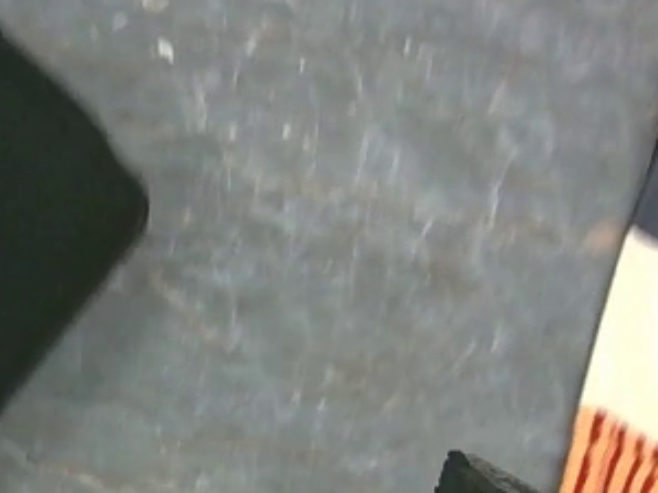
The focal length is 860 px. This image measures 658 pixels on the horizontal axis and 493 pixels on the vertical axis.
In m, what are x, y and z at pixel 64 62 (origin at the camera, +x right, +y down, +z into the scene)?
(-0.113, -0.079, 0.367)

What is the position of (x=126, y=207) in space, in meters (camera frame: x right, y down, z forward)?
(-0.067, -0.013, 0.280)

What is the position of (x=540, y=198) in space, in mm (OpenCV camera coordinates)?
(101, -22, 439)

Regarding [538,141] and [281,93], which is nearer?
[281,93]

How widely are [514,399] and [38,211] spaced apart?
9.62 inches

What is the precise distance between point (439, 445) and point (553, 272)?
0.342 feet

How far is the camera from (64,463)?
329 millimetres

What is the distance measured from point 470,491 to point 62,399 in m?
0.241

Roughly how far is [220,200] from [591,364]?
19.5 cm

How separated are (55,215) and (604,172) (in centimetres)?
29.2

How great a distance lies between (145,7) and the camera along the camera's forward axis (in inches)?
15.19

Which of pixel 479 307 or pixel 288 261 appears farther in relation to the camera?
pixel 479 307

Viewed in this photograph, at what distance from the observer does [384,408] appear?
386 millimetres

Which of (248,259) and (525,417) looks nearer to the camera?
(248,259)

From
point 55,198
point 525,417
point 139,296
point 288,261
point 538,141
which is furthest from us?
point 538,141

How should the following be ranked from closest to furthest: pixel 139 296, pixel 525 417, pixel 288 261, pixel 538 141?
pixel 139 296
pixel 288 261
pixel 525 417
pixel 538 141

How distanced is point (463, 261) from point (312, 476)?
0.410 ft

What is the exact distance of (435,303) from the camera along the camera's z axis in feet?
1.332

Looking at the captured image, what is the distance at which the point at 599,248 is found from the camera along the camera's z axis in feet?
1.461

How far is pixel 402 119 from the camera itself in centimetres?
42.1

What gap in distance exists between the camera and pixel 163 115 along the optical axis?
37.8 cm

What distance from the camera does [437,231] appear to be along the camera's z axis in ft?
1.359

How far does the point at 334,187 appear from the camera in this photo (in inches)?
15.75
